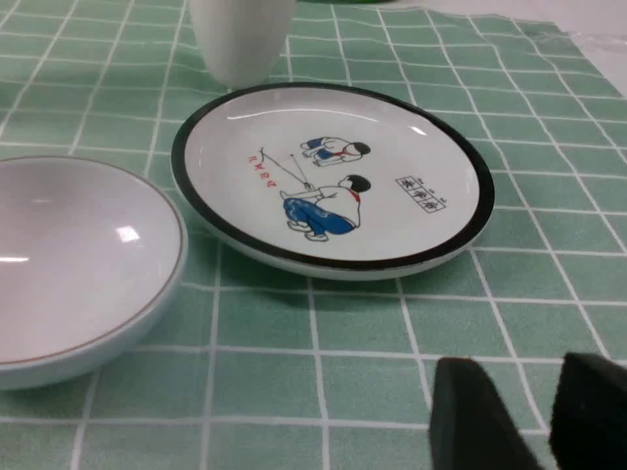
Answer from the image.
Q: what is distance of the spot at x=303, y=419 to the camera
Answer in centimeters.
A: 25.2 cm.
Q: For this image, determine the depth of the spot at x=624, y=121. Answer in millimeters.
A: 500 mm.
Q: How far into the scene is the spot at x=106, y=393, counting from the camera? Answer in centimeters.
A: 25.0 cm.
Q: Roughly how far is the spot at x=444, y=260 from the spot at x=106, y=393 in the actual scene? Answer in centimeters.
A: 17.6 cm.
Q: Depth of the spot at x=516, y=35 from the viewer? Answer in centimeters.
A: 61.4 cm.
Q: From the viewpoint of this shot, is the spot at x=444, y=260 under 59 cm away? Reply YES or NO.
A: YES.
